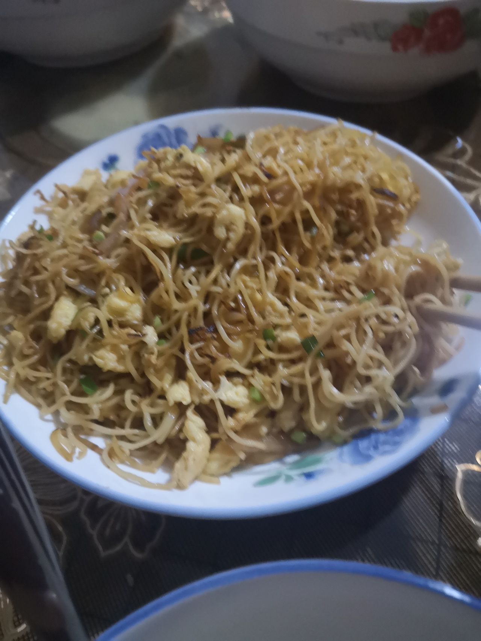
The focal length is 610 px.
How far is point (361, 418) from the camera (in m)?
0.339
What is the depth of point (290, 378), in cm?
33.7
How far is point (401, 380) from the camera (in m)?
0.349
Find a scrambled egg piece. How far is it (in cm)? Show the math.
Position in the image: (192, 451)
Edge pixels: (184, 488), (198, 414)
Apparent size = √((198 - 184)² + (488 - 414)²) = 75 px
Real size ≈ 3.9 cm
Distance from the camera = focal length · real size / apparent size = 610 · 3.9 / 75 = 31.7 cm
